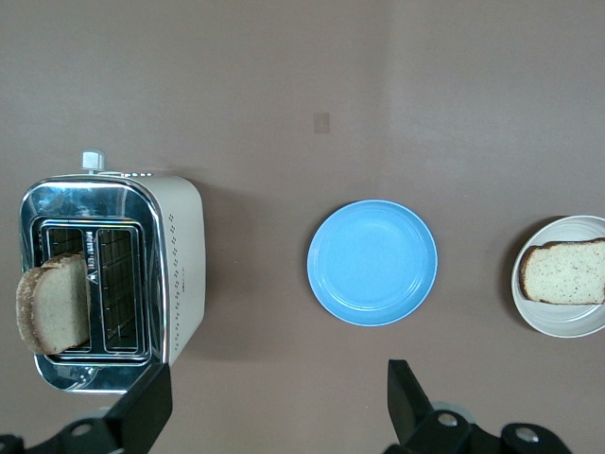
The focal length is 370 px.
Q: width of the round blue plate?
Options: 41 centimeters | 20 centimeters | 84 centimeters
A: 20 centimeters
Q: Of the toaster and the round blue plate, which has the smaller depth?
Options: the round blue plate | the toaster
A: the toaster
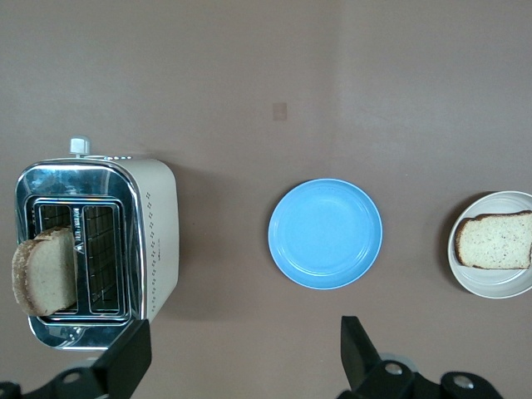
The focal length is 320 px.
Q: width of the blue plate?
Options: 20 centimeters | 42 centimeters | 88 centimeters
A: 20 centimeters
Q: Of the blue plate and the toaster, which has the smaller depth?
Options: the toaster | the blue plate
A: the toaster
